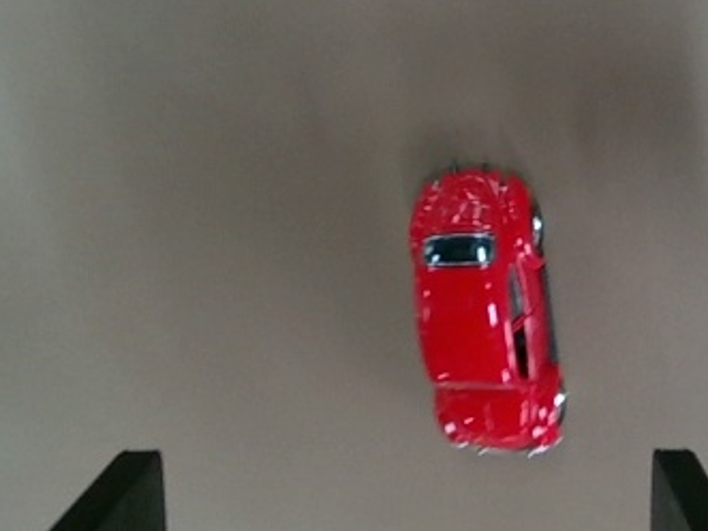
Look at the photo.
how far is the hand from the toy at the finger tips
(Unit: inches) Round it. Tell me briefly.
3 inches in a straight line.

